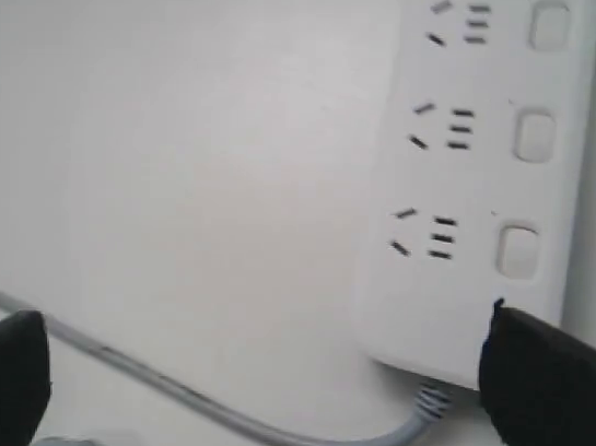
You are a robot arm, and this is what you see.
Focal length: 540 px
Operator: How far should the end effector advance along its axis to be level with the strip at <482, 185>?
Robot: 9.3 centimetres from the fingertips.
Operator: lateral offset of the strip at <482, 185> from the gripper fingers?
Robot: About 8.0 centimetres to the right, I think.
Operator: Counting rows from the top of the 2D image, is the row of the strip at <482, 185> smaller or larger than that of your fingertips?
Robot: The row number is smaller for the strip at <482, 185>.
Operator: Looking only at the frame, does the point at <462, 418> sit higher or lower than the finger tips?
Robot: In the frame, the point at <462, 418> appears lower than the finger tips.
